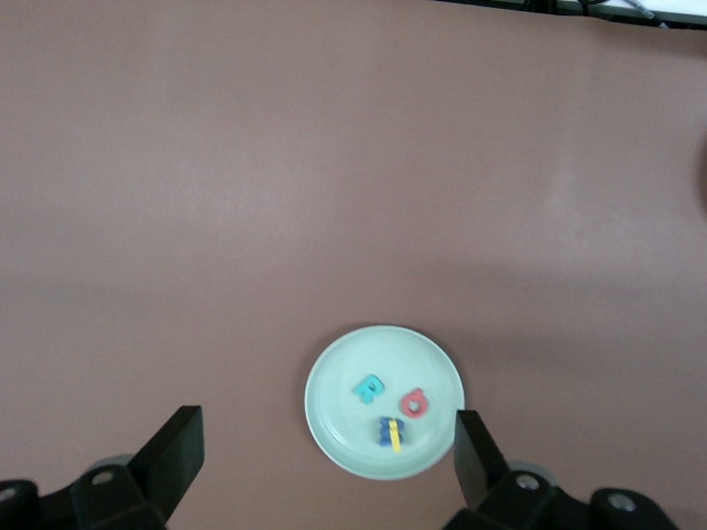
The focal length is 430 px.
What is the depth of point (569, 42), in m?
0.517
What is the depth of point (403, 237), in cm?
54.2
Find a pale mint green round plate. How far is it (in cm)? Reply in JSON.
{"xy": [405, 361], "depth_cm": 55.1}
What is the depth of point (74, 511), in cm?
9.5
